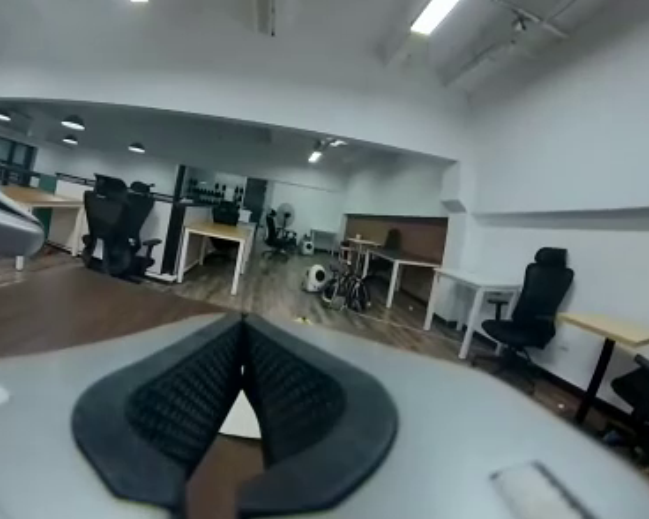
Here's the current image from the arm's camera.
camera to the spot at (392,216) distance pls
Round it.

5.36 m

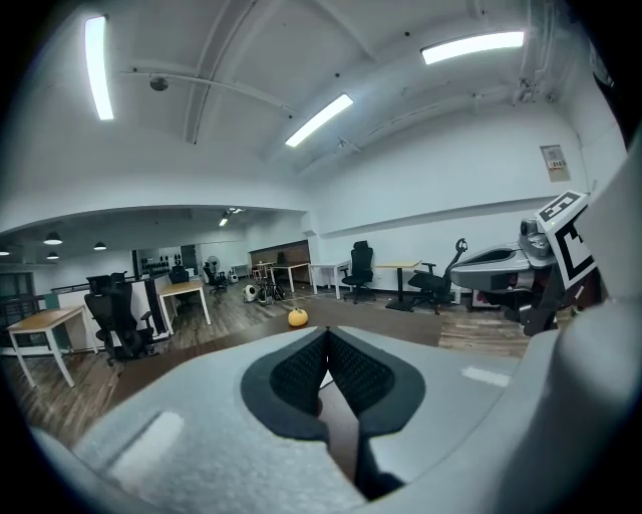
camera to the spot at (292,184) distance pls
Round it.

3.54 m

